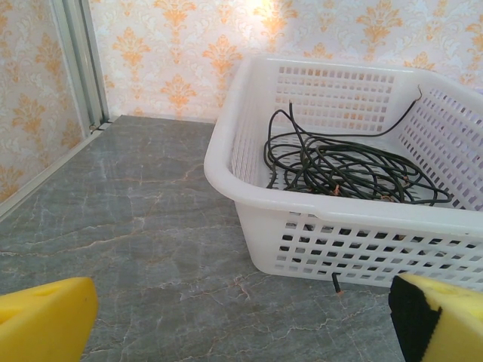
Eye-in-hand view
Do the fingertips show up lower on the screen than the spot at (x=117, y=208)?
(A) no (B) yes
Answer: B
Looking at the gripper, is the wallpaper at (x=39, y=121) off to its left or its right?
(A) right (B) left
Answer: B
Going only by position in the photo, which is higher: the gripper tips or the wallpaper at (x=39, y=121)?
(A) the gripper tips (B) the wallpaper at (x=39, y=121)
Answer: B
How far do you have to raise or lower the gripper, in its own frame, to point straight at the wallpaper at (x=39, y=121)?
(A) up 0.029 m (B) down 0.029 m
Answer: B
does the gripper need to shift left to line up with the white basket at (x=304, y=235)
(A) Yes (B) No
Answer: B
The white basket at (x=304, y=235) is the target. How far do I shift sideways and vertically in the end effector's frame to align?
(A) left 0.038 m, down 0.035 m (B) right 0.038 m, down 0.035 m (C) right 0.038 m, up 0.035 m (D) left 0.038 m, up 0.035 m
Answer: B
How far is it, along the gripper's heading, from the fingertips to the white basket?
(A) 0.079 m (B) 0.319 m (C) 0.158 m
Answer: A
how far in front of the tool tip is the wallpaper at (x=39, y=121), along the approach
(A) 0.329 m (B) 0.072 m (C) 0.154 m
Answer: A
